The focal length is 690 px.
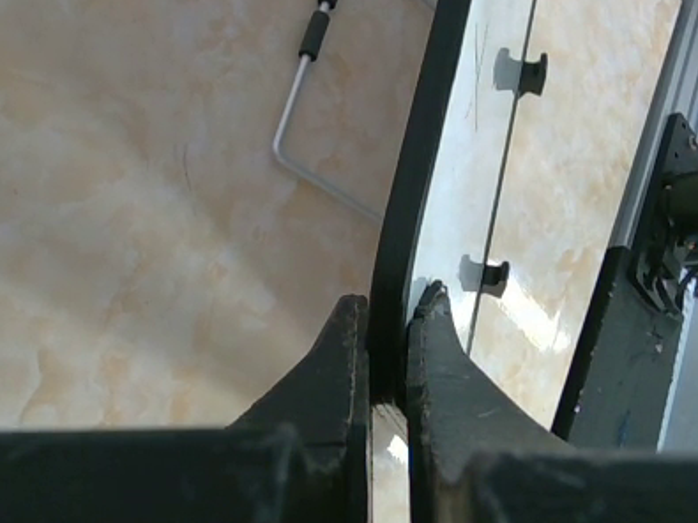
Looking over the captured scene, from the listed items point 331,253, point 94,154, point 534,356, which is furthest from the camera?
point 534,356

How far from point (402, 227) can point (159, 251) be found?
20.6 cm

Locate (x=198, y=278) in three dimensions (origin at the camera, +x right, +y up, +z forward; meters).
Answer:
(-0.066, -0.007, 0.311)

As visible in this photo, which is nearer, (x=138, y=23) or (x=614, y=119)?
(x=138, y=23)

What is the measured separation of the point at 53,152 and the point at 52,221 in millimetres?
27

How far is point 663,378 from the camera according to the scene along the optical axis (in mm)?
583

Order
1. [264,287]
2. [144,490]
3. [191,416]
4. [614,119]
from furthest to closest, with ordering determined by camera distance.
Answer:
[614,119], [264,287], [191,416], [144,490]

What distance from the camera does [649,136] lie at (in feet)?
2.03

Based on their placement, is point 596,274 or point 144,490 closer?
point 144,490

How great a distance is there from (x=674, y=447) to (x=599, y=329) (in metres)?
0.16

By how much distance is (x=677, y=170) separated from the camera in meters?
0.63

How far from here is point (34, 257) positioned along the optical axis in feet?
0.87

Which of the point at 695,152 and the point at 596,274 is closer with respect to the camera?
the point at 596,274

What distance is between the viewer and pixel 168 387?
0.30 metres

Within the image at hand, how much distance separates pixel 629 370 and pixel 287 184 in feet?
1.16

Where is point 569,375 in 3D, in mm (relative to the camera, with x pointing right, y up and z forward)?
(165, -85, 510)

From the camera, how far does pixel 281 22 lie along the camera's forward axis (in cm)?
34.9

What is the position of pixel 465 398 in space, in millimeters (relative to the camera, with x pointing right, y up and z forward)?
(14, -17, 84)

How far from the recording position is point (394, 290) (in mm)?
111

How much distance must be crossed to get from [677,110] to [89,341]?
59.6 centimetres

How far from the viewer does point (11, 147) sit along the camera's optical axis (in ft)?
0.86

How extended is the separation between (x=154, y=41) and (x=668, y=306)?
1.607ft

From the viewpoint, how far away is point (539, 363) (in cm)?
47.8
